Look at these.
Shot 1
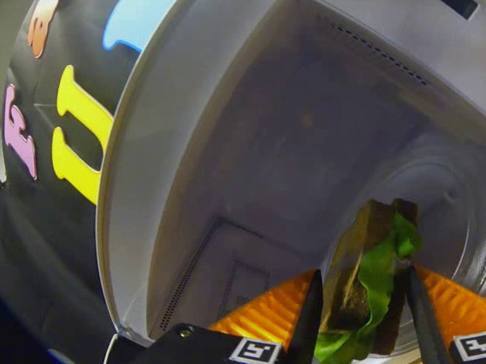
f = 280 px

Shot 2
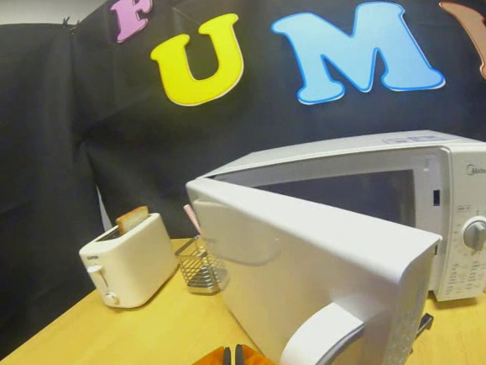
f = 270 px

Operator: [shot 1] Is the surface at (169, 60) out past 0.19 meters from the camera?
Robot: No
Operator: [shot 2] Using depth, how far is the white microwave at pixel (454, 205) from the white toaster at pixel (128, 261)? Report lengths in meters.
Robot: 0.529 meters
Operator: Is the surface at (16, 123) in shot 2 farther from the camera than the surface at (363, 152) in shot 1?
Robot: Yes
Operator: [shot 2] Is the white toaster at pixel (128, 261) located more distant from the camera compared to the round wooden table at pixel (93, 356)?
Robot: Yes
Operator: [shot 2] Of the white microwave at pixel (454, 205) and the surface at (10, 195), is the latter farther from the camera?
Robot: Yes
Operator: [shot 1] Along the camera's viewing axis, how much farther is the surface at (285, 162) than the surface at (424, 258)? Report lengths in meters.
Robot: 0.139 meters
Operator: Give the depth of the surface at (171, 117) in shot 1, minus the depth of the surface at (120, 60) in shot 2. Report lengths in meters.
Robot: -0.752 meters
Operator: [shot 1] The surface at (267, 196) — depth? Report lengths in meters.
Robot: 0.336 meters
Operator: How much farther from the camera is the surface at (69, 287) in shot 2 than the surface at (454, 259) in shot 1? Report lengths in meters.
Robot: 0.649 meters
